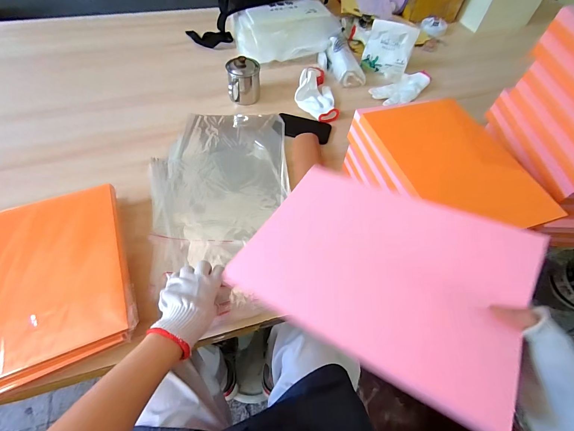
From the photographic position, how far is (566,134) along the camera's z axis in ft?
1.61

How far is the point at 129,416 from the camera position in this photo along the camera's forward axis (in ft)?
1.04

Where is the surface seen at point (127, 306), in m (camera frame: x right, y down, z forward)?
(-0.242, 0.137, 0.430)

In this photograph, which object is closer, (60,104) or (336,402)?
(336,402)

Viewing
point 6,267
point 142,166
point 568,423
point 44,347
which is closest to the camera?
point 568,423

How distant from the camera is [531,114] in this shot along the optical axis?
56.3 centimetres

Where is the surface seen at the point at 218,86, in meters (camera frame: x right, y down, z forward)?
(-0.204, -0.388, 0.850)

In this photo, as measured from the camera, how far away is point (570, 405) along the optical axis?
0.25 m

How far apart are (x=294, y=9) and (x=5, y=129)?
84.5 centimetres

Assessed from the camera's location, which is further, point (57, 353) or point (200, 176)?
point (200, 176)

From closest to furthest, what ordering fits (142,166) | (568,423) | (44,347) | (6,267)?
(568,423)
(44,347)
(6,267)
(142,166)

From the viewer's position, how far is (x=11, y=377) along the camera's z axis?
377 mm

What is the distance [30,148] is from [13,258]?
1.134ft

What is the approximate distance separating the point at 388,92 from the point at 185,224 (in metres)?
0.68

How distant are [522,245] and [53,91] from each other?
970 mm

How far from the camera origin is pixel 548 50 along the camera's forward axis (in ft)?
1.68

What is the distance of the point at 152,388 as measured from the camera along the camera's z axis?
1.131ft

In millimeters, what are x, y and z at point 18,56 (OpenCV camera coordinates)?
(-647, -383, 683)

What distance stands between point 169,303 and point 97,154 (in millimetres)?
482

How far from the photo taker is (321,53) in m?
0.88

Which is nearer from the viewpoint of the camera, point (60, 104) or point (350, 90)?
point (60, 104)

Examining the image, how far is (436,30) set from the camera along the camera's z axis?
102.3cm

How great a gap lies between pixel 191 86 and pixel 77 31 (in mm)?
294
